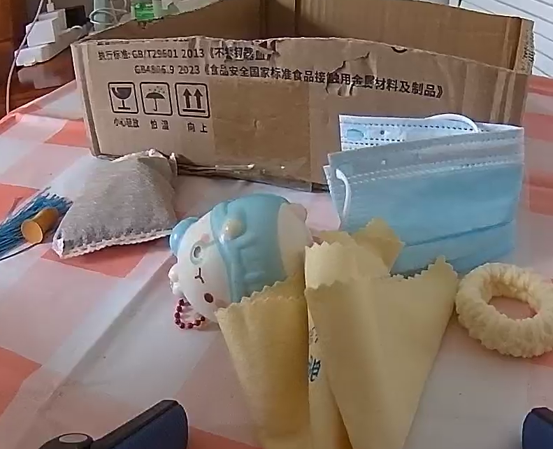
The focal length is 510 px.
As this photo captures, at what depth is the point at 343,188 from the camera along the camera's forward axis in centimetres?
19.1

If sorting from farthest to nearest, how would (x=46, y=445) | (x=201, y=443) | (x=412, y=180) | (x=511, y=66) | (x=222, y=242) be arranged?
(x=511, y=66) → (x=412, y=180) → (x=222, y=242) → (x=201, y=443) → (x=46, y=445)

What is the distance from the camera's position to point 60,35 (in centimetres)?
82.6

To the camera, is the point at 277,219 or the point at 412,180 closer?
the point at 277,219

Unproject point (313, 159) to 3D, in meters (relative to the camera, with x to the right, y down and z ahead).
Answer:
(0.018, -0.032, 0.259)

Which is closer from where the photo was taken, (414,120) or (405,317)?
(405,317)

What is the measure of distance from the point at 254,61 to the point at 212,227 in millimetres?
109

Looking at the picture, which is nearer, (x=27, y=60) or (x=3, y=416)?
(x=3, y=416)

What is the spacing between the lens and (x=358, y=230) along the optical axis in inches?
7.39

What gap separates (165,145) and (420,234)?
0.533ft

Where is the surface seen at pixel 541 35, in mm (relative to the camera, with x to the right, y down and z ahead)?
(363, -282, 639)

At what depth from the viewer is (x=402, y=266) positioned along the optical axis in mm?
192

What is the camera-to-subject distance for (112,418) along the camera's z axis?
0.154 metres

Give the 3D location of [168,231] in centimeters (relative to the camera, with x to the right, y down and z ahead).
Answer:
(-4.8, 0.2, 23.1)

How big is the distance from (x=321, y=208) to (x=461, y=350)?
0.363 feet

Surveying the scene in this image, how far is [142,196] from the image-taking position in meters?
0.241

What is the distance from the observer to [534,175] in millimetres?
280

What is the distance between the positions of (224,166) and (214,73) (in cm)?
5.3

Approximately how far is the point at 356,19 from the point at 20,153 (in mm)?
306

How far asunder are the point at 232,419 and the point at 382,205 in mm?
94

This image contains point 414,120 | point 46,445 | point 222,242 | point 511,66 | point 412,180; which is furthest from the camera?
point 511,66

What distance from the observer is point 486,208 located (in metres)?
0.201

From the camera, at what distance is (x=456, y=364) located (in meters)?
0.163
